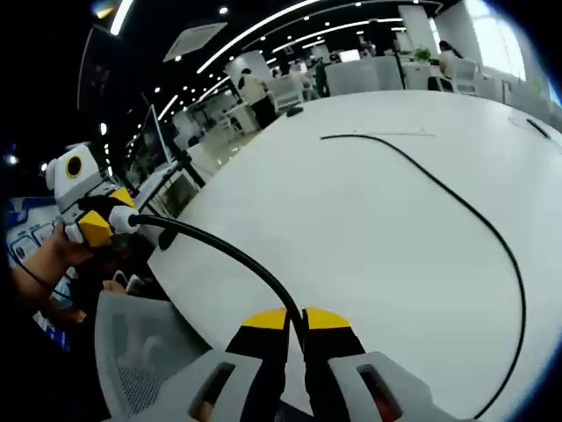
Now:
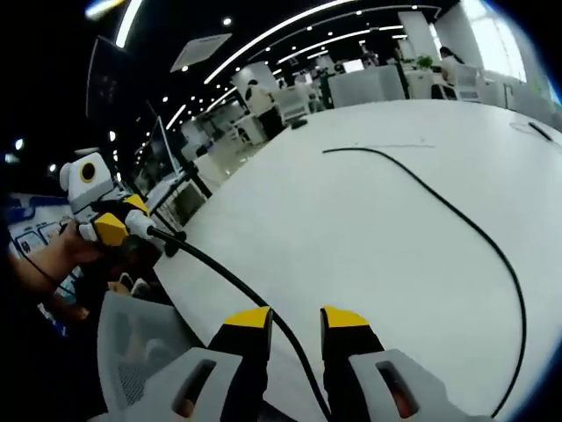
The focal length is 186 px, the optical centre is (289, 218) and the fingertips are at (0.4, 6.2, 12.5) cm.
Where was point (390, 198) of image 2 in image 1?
[392, 185]
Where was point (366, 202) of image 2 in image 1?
[368, 189]
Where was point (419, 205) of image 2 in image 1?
[422, 192]
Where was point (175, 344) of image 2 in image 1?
[174, 341]
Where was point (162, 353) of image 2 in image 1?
[161, 353]
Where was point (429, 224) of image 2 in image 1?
[433, 212]
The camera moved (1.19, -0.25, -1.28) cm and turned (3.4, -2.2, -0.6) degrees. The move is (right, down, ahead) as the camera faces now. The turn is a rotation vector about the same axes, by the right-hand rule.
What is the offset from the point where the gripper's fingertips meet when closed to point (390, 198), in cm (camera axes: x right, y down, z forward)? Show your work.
Match in image 1: (392, 185)
Lens distortion: too large to triangulate
Depth ≈ 29.3 cm
Right of the camera ≈ 17.8 cm
Down from the camera ≈ -3.6 cm
Offset = (right, down, depth) - fingertips = (17.8, -3.6, 29.3) - (0.4, 6.2, 12.5) = (17.4, -9.8, 16.8) cm
Between the fingers? no
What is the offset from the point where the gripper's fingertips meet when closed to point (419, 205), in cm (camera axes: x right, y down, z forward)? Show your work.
Match in image 1: (422, 192)
Lens distortion: too large to triangulate
Depth ≈ 25.1 cm
Right of the camera ≈ 21.2 cm
Down from the camera ≈ -2.2 cm
Offset = (right, down, depth) - fingertips = (21.2, -2.2, 25.1) - (0.4, 6.2, 12.5) = (20.8, -8.4, 12.6) cm
Between the fingers? no
